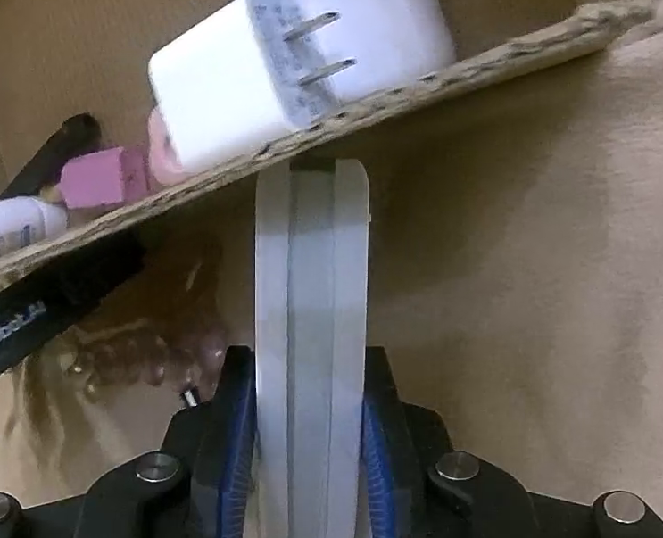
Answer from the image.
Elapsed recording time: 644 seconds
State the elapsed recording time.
The elapsed recording time is 644 seconds.
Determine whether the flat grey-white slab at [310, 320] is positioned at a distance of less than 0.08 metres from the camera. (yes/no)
No.
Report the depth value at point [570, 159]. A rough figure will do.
0.13 metres.
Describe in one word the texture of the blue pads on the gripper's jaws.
Ridged
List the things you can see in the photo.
There is a cardboard edge, a white plug adapter, a pink block, a white tube-like item, some black objects, a clear bumpy item, and a gripper holding a pale grey-white piece, all against a brown surface.
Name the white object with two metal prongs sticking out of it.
A plug-in power adapter
